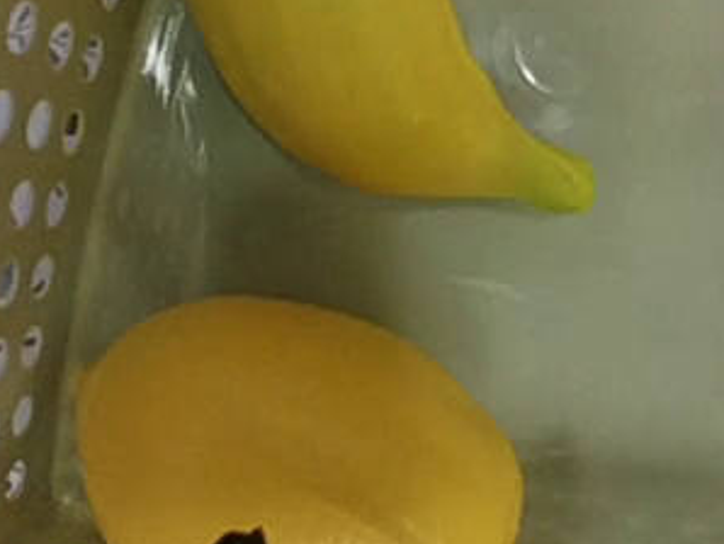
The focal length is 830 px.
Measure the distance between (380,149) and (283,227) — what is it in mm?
57

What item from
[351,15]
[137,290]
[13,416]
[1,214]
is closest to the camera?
[351,15]

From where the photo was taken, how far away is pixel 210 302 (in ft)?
0.478

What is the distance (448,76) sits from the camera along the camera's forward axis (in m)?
0.123

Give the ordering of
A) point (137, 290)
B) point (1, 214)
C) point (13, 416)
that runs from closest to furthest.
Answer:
point (1, 214), point (13, 416), point (137, 290)

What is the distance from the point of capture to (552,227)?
0.583 ft

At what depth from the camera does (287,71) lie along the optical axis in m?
0.120

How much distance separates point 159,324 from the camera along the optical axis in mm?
141

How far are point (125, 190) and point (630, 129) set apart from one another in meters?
0.113

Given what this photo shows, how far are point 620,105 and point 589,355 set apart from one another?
5.7 cm

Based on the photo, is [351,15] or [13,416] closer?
[351,15]

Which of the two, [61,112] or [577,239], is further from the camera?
[577,239]

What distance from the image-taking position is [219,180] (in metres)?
0.179

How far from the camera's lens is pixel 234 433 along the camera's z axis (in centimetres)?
12.5

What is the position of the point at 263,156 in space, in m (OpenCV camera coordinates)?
(-0.021, -0.025, 0.178)

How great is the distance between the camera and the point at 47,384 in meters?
0.174

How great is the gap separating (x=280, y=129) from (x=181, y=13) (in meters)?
0.062

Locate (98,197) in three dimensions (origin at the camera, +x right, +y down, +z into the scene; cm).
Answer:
(-5.9, -1.5, 17.8)

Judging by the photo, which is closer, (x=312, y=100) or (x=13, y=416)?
(x=312, y=100)

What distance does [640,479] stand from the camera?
0.602ft

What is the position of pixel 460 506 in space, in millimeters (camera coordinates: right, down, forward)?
(15, 38, 131)

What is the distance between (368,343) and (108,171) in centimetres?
7.6
